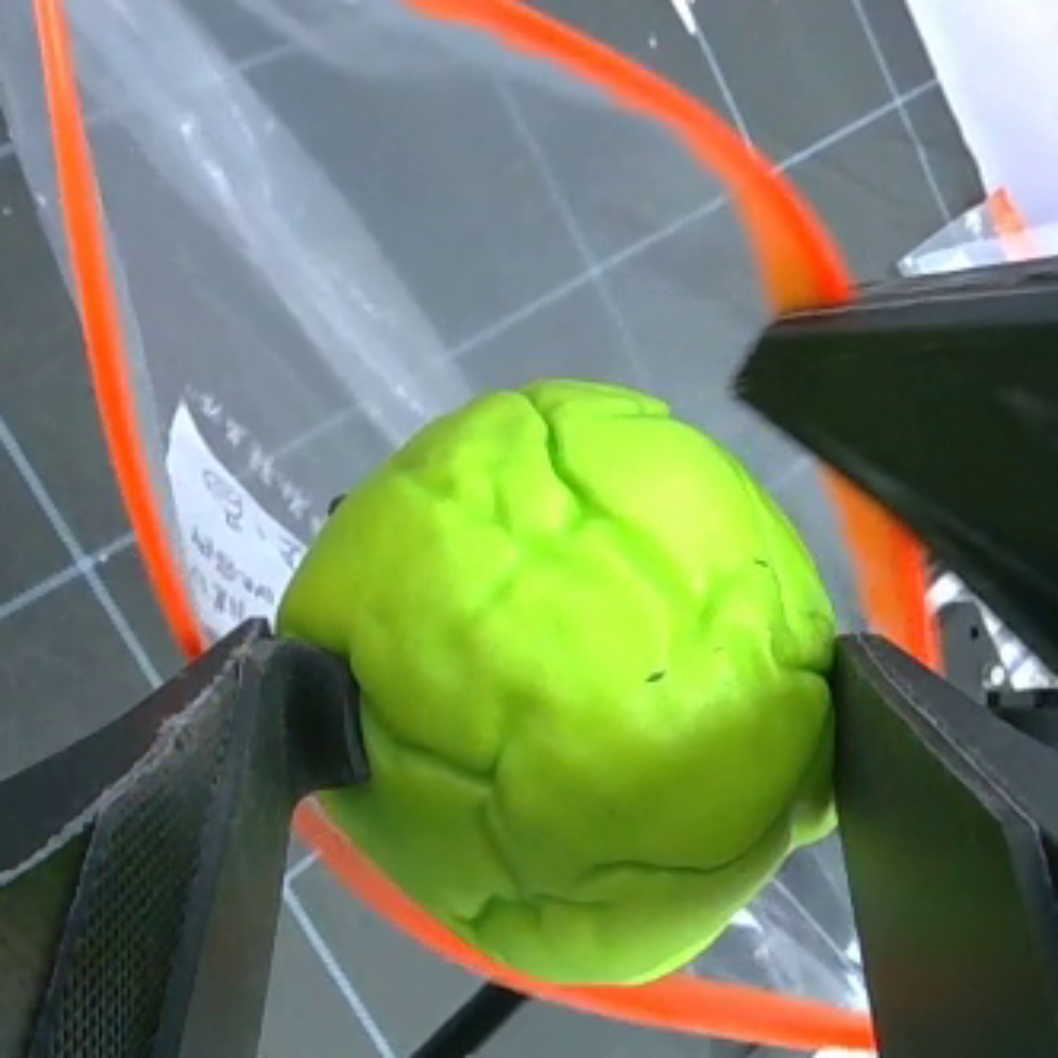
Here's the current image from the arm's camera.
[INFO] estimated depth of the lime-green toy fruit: 4.9 inches
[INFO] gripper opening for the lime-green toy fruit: 2.5 inches
